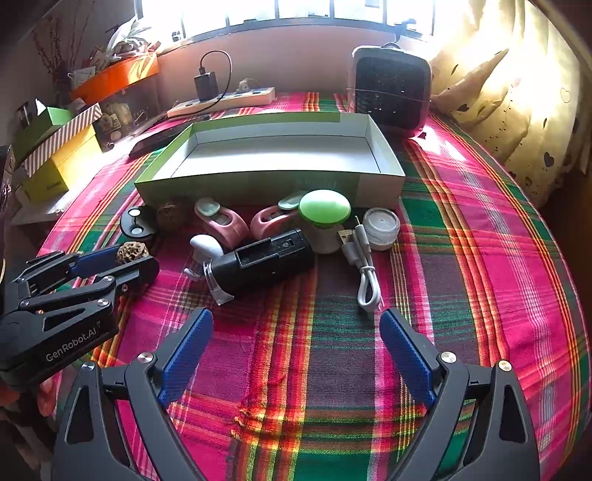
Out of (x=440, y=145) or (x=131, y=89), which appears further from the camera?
(x=131, y=89)

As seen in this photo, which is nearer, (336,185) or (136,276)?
(136,276)

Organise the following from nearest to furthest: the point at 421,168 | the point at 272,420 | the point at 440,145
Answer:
1. the point at 272,420
2. the point at 421,168
3. the point at 440,145

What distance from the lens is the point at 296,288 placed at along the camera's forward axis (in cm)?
13.9

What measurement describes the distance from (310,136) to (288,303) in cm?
22.1

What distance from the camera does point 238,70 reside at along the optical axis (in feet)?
1.519

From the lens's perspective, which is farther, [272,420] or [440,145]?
[440,145]

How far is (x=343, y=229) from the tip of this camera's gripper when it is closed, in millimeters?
63

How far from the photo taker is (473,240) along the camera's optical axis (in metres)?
0.155

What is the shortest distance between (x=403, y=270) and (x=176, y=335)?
5.49 inches

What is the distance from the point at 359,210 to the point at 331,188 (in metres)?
0.031

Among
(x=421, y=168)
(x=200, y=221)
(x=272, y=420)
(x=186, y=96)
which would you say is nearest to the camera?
(x=272, y=420)

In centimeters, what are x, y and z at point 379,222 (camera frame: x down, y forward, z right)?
(-1.7, 14.7, 5.8)

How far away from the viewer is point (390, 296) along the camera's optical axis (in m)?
0.131

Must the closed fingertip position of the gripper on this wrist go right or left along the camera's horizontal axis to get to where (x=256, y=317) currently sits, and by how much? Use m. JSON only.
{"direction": "left", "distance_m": 0.023}

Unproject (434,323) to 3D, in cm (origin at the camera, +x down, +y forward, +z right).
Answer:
(4.7, 11.6, 8.7)

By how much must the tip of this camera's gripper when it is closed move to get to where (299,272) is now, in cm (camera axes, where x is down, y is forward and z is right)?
(-2.1, 1.3, 0.2)

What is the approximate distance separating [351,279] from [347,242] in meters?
0.024

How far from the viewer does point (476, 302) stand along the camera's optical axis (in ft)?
0.395

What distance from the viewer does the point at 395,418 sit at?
0.085 meters

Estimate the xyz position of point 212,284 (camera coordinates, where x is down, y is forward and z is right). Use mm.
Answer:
(21, 123, -47)

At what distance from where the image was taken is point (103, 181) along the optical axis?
26.8cm

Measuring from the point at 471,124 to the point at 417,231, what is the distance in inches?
21.03

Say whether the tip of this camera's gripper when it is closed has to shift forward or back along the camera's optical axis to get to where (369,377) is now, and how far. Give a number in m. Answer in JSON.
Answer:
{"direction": "back", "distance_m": 0.027}

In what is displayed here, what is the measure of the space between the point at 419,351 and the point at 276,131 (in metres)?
0.282

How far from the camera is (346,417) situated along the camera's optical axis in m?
0.088

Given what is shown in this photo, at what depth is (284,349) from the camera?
0.379 feet
